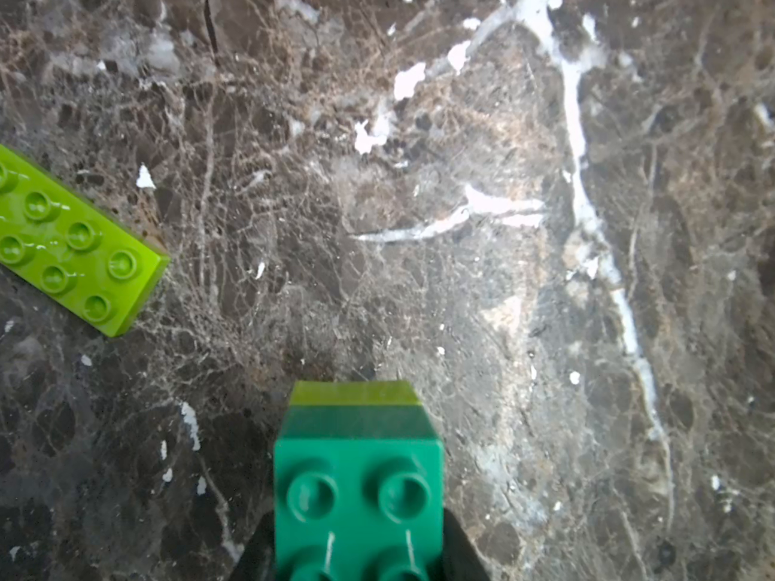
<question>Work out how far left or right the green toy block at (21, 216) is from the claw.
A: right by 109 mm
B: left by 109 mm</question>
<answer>B: left by 109 mm</answer>
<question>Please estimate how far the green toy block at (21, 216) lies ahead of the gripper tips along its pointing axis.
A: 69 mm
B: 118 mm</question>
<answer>A: 69 mm</answer>
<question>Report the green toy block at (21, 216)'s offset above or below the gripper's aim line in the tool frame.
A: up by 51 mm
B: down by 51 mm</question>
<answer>A: up by 51 mm</answer>
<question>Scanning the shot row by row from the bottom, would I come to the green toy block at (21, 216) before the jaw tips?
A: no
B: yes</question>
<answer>A: no</answer>
